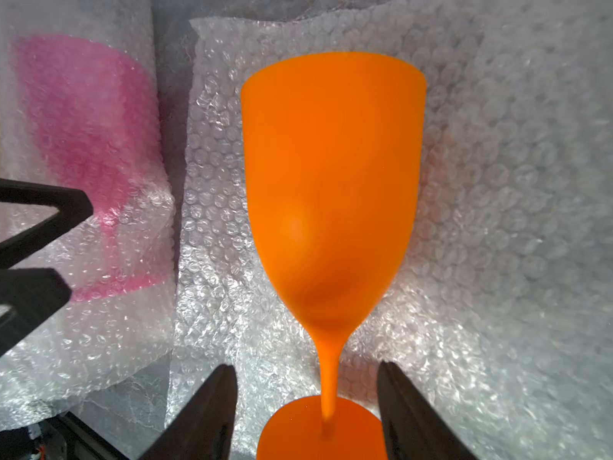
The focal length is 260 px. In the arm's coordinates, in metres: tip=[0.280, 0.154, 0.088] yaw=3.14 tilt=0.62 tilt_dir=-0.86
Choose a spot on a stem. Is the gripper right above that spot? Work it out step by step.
Stem: at (328, 378)
Where the gripper would land: (323, 358)
Offset right in the picture ≈ 0.001 m
Offset up in the picture ≈ -0.009 m
Picture right, in the arm's axes = (cos(yaw), sin(yaw)) = (cos(3.14), sin(3.14)) = (-1.000, 0.002)
Picture up, in the arm's axes = (-sin(yaw), cos(yaw)) = (-0.002, -1.000)
Move = offset right × picture right + offset up × picture up = 0.001 × (-1.000, 0.002) + (-0.009) × (-0.002, -1.000) = (-0.001, 0.009) m
Target = tip + move = (0.280, 0.154) + (-0.001, 0.009) = (0.279, 0.163) m
Length of the move = √((-0.001)² + 0.009²) = 0.009 m
Lined up (within 0.02 m)? 0.009 < 0.02, so yes
